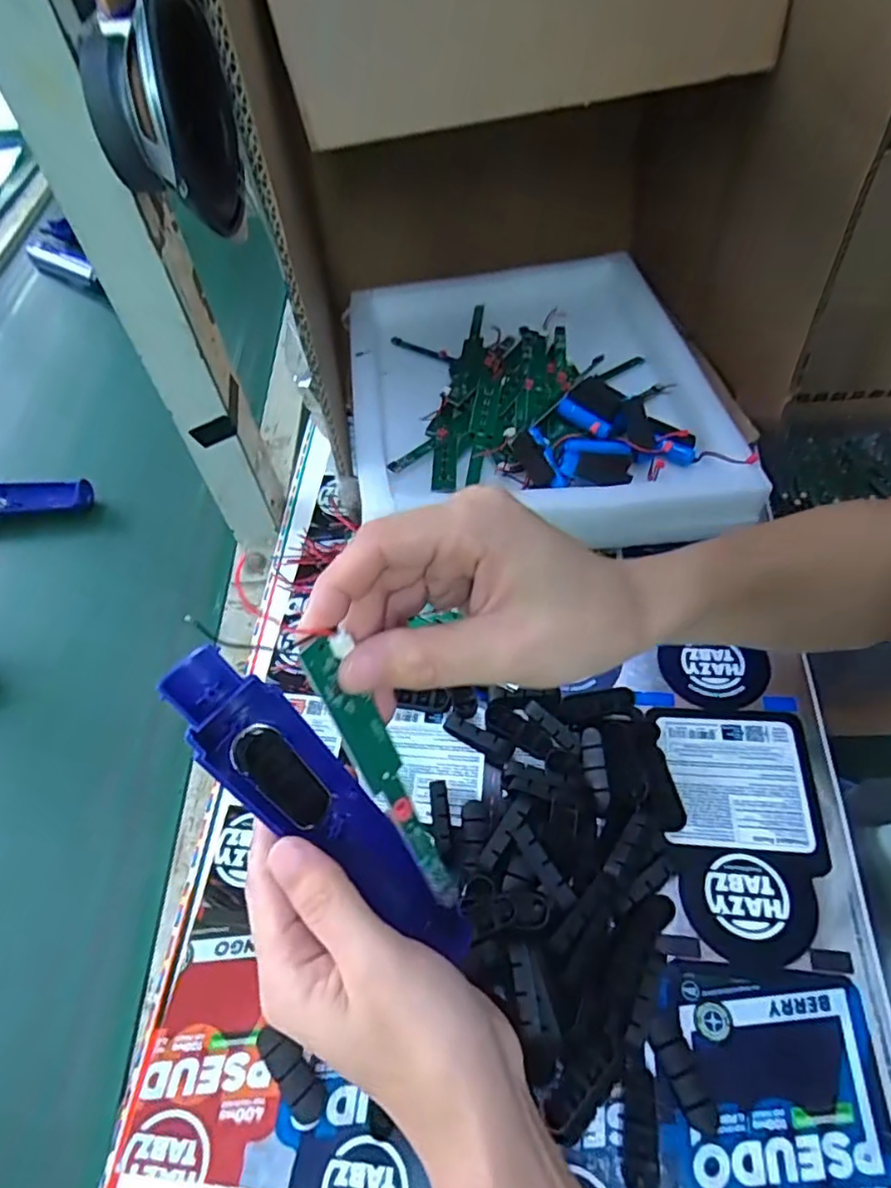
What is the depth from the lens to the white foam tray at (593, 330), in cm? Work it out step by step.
Edge pixels: (355, 471), (765, 471)
Physical span across the line of sight ≈ 35.2 cm
Span in the image = 765 - 355 = 410 px
Focal length ≈ 640 px
Distance from the camera = focal length × physical span / span in the image = 640 × 35.2 / 410 = 54.9 cm
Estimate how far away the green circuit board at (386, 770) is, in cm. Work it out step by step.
Edge pixels: (323, 635), (442, 904)
Physical span across the line of sight ≈ 11.4 cm
Span in the image = √((442 - 323)² + (904 - 635)²) = 294 px
Distance from the camera = focal length × physical span / span in the image = 640 × 11.4 / 294 = 24.8 cm
